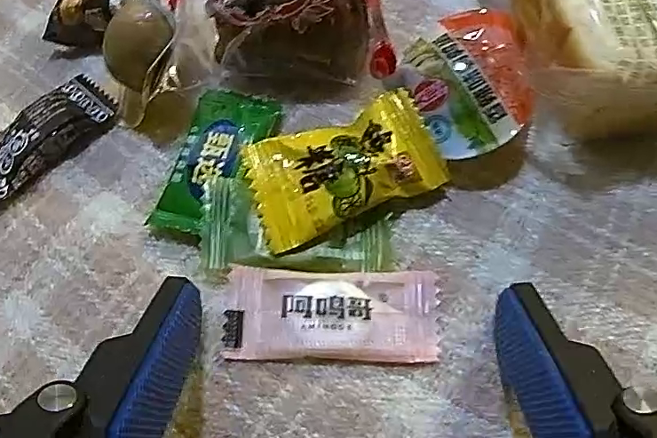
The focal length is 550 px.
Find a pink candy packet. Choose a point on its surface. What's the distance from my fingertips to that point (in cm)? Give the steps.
Where the fingertips would meet: pixel (345, 301), depth ≈ 12.9 cm
Pink candy packet: pixel (282, 312), depth ≈ 12.1 cm
Ahead = object depth − fingertip depth = 12.1 − 12.9 = -0.8 cm
Right of the fingertips ≈ -1.4 cm
Down from the fingertips ≈ 0.0 cm
Straight-line distance = √(ahead² + right² + down²) = √((-0.8)² + (-1.4)² + 0.0²) = 1.6 cm
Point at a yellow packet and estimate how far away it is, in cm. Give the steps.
Pixel: (312, 179)
Edge pixels: (254, 202), (430, 136)
Apparent size = √((430 − 254)² + (202 − 136)²) = 188 px
True size ≈ 4.5 cm
Depth = focal length × true size / apparent size = 550 × 4.5 / 188 = 13.2 cm
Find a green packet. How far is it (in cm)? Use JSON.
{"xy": [228, 120], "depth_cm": 14.8}
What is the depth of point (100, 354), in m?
0.086
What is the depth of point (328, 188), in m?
0.129
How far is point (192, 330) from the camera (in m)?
0.111
